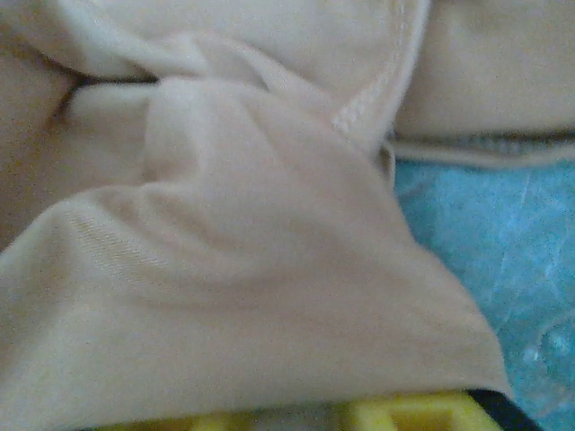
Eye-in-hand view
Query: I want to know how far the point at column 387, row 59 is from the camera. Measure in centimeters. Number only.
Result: 9.6
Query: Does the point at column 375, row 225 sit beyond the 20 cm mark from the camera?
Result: No
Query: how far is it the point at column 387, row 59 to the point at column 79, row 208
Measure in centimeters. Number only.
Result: 8.6
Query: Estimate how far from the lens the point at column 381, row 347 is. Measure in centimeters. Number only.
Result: 6.7
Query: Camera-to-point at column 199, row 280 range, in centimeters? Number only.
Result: 7.0
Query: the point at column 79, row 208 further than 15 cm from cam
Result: No
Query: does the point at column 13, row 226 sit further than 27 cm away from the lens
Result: No
